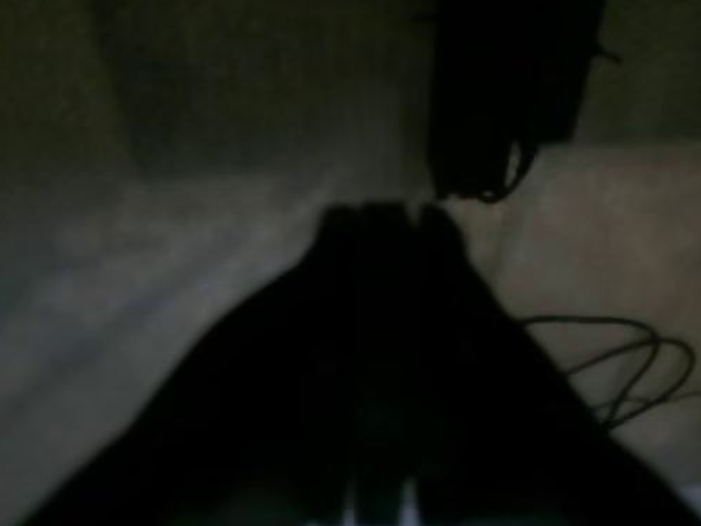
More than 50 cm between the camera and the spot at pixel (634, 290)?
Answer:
yes
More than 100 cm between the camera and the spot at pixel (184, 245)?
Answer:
no
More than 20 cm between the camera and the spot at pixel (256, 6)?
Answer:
yes
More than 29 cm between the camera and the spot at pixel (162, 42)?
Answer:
yes
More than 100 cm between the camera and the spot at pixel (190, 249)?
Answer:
no
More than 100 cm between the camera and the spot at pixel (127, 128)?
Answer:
no
